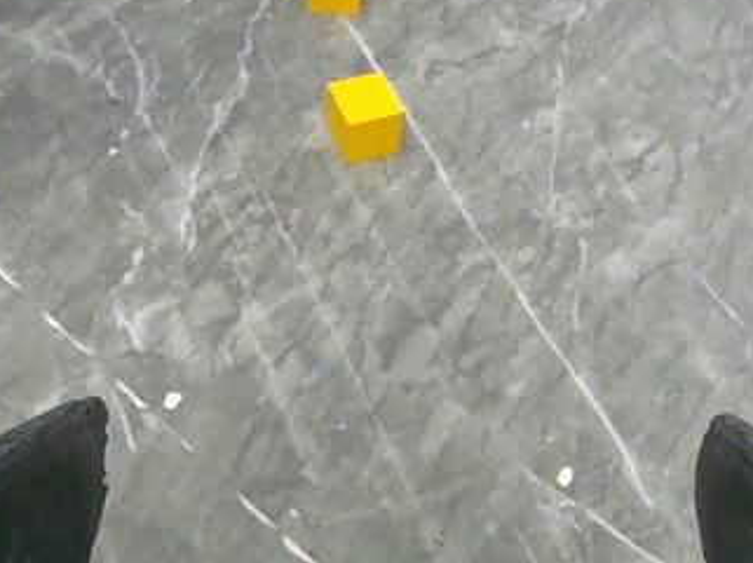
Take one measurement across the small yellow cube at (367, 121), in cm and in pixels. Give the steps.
Actual size ≈ 3.4 cm
Edge pixels: (357, 78), (376, 158)
Size in pixels = √((376 − 357)² + (158 − 78)²) = 82 px
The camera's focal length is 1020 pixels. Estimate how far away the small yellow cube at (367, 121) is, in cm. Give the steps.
Distance = focal length × actual size ÷ size in pixels = 1020 × 3.4 ÷ 82 = 42.3 cm
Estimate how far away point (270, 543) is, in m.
0.336
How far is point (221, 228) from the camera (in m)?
0.406
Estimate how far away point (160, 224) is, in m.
0.403
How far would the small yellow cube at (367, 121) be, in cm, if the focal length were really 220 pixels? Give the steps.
Distance = focal length × actual size ÷ size in pixels = 220 × 3.4 ÷ 82 = 9.1 cm
